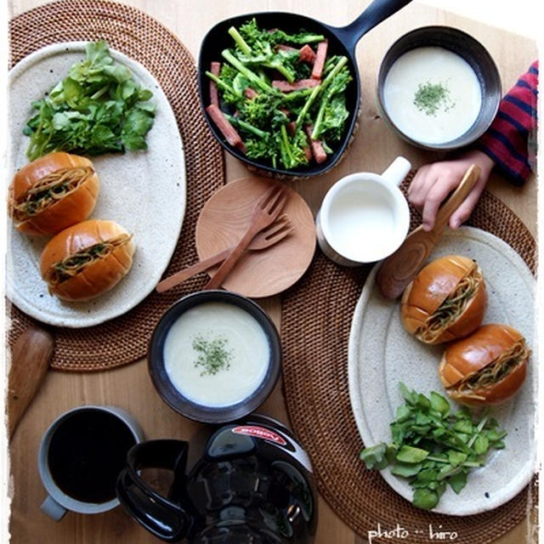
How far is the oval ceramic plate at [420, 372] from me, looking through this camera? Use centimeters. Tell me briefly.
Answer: It's roughly 113.6 cm from the lens.
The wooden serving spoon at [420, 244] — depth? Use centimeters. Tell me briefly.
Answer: That's 112.1 cm.
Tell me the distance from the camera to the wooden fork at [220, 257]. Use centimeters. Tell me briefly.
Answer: 110.6 cm or so.
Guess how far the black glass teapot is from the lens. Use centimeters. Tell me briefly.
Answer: It's 100.9 cm away.
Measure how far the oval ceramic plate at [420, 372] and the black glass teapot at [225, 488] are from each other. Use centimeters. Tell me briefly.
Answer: Roughly 24.1 cm.
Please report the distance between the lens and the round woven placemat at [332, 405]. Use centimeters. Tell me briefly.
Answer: Roughly 112.0 cm.
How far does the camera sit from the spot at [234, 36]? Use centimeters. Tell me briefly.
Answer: 109.4 cm, roughly.
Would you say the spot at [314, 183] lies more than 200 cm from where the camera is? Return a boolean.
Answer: False
